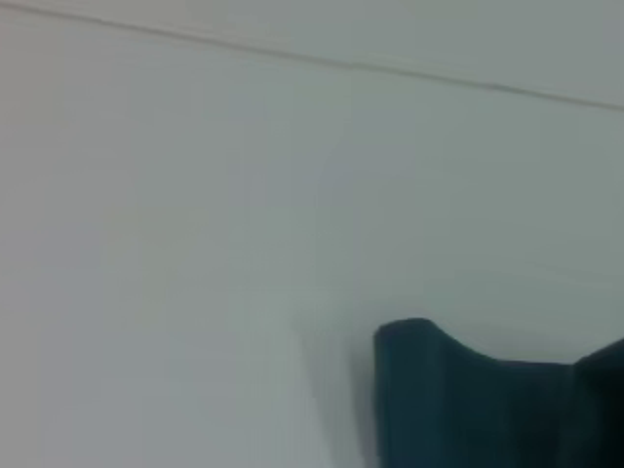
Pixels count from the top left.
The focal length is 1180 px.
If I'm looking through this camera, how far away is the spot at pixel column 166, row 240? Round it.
27 centimeters
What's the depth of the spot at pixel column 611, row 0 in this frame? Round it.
39 centimeters
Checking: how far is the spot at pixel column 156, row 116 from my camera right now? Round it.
29 centimeters
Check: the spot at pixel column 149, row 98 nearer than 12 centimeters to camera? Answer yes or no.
no
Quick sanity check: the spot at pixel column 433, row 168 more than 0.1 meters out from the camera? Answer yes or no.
yes
